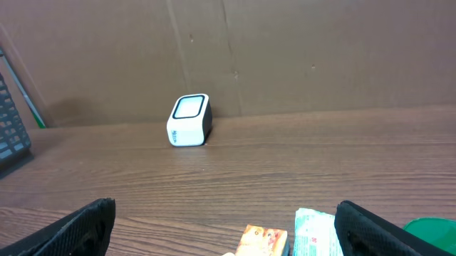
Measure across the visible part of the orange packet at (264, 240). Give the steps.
Actual size ≈ 5.4 cm
Opposite edges: (240, 240), (288, 240)
Apparent size = 288 - 240 = 48 px
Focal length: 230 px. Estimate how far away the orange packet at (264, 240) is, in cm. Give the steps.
Distance = focal length × actual size / apparent size = 230 × 5.4 / 48 = 25.9 cm
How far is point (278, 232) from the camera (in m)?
0.263
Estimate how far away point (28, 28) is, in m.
0.733
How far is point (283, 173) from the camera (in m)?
0.402
